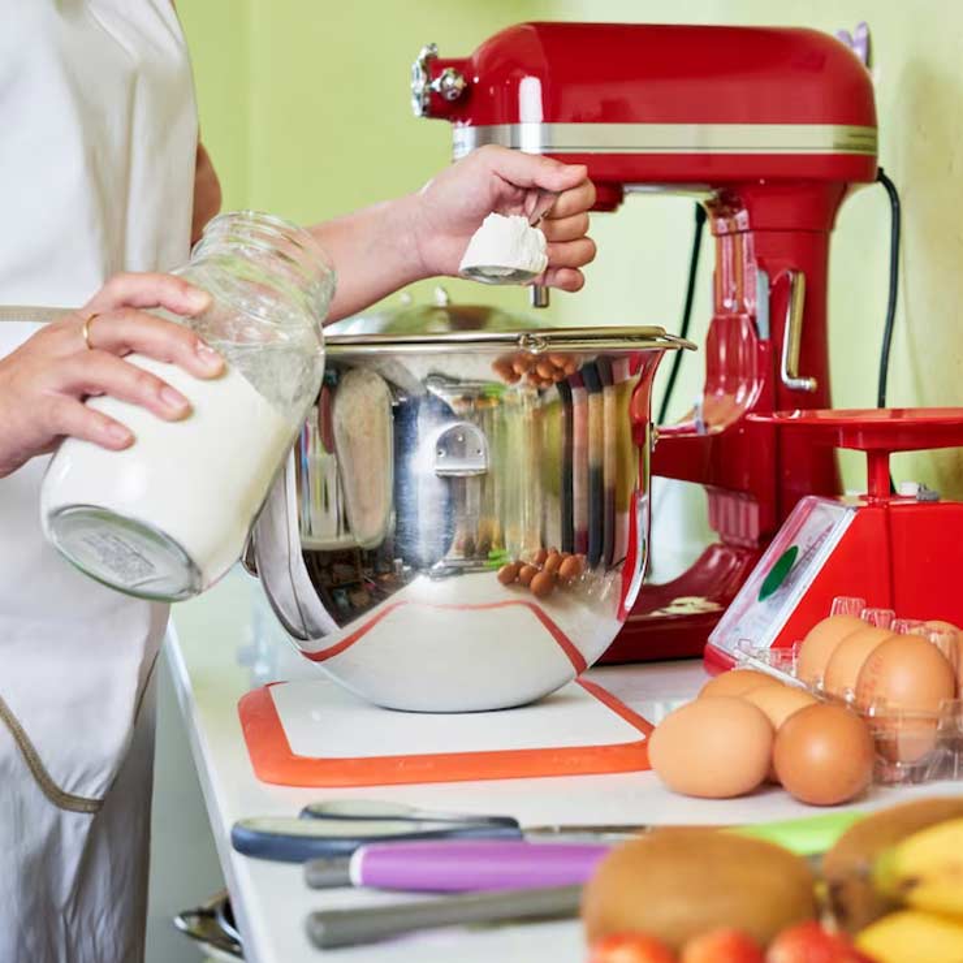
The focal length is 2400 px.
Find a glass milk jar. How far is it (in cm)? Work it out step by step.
Pixel: (223, 434)
Edge pixels: (111, 584), (306, 233)
Size in pixels = sqrt((306 - 111)^2 + (584 - 233)^2) = 402 px
Real size: about 20.1 cm
Depth = focal length * real size / size in pixels = 2400 * 20.1 / 402 = 120.0 cm
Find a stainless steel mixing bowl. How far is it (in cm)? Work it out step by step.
Pixel: (466, 508)
Edge pixels: (329, 672), (618, 328)
Size in pixels = sqrt((618 - 329)^2 + (672 - 328)^2) = 449 px
Real size: about 25.7 cm
Depth = focal length * real size / size in pixels = 2400 * 25.7 / 449 = 137.4 cm
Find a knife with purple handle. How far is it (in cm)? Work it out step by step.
Pixel: (458, 866)
Edge pixels: (305, 871), (609, 847)
Size in pixels = sqrt((609 - 305)^2 + (871 - 847)^2) = 305 px
Real size: about 13.6 cm
Depth = focal length * real size / size in pixels = 2400 * 13.6 / 305 = 107.0 cm
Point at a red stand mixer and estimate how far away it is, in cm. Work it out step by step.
Pixel: (761, 232)
Edge pixels: (652, 29), (751, 570)
Size in pixels = sqrt((751 - 652)^2 + (570 - 29)^2) = 550 px
Real size: about 38.4 cm
Depth = focal length * real size / size in pixels = 2400 * 38.4 / 550 = 167.6 cm
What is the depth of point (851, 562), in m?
1.474
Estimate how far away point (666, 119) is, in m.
1.657
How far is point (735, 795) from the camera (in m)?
1.229
